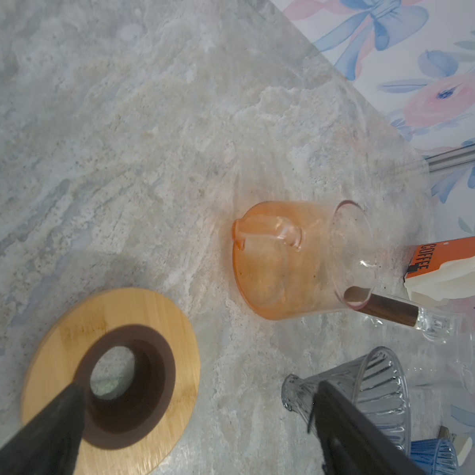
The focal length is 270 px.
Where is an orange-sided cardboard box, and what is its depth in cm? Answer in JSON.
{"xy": [460, 268], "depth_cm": 44.9}
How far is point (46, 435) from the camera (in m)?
0.070
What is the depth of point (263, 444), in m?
0.243
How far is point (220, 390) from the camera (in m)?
0.219
